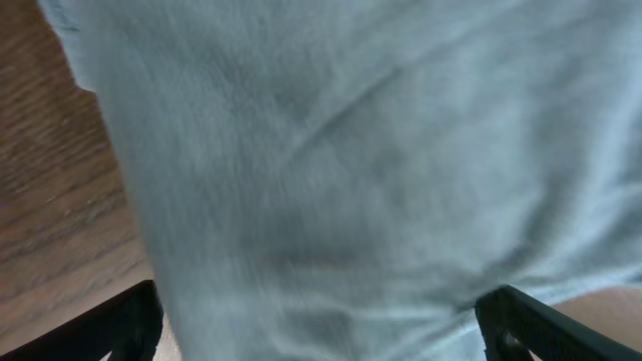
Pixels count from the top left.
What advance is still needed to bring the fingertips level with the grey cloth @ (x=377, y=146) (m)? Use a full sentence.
The grey cloth @ (x=377, y=146) lies ahead of the gripper tips, along the gripper axis, by 0.034 metres.
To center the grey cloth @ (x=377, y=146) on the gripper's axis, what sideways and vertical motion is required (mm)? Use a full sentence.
To line the gripper up with the grey cloth @ (x=377, y=146) in its own frame, it should move 20 millimetres right and 34 millimetres up.
